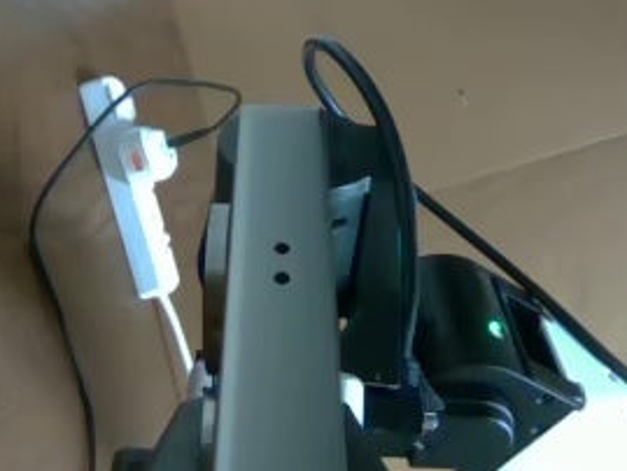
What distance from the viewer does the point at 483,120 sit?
1.019m

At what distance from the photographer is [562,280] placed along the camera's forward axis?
1023 millimetres

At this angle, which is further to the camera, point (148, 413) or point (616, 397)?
point (148, 413)

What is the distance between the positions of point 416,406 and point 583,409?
0.264ft

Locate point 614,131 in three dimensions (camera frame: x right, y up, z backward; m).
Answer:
(0.391, 0.136, -0.991)

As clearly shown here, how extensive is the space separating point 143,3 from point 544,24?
20.75 inches

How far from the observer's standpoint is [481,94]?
1.015m

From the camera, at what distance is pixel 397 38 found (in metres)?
1.026

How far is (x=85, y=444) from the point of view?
1.755 feet

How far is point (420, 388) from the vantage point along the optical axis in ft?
0.922

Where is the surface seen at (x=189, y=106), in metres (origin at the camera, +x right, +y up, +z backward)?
(-0.173, 0.181, -1.044)

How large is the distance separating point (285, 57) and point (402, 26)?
0.168 m

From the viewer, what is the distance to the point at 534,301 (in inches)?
13.75

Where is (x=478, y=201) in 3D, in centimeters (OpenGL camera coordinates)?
(22.2, 4.7, -103.3)

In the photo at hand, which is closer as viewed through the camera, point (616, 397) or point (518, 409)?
point (518, 409)

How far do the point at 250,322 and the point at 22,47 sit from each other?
22.74 inches

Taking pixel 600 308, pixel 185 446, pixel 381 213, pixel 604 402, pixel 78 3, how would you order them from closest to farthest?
pixel 185 446 → pixel 381 213 → pixel 604 402 → pixel 78 3 → pixel 600 308

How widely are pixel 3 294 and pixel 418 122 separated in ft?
2.225

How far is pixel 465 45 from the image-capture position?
3.314 feet

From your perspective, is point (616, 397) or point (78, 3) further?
point (78, 3)

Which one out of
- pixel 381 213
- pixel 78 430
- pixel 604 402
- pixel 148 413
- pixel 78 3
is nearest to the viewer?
pixel 381 213

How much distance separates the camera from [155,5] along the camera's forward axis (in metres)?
1.008

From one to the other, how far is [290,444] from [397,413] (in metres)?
0.211
